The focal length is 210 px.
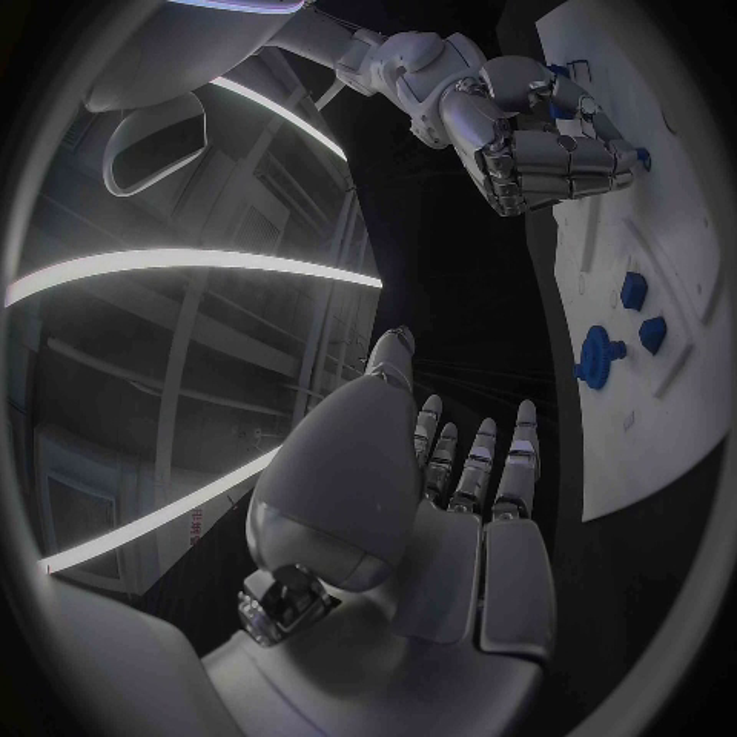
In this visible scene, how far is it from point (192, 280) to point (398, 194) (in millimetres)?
1860

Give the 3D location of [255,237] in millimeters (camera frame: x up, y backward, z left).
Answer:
(1223, -2008, 1335)

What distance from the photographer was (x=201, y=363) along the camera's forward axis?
5.494ft

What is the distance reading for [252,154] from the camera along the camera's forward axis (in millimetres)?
1695

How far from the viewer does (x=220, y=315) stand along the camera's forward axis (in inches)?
68.06

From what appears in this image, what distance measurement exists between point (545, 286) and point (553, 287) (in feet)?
0.200

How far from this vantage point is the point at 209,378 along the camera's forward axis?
1.756 meters

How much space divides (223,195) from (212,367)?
148.1 cm

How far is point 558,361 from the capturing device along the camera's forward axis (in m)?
0.291

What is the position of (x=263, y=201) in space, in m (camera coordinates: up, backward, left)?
(1.605, -1.991, 1.291)

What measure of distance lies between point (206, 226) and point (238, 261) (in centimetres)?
101.1

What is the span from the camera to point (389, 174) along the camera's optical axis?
116.2cm

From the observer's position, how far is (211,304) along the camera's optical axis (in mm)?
1639

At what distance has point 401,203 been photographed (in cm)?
124.6

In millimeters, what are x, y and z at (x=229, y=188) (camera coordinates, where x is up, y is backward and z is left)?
(1574, -1618, 1536)

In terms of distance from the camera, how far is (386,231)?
4.876 ft
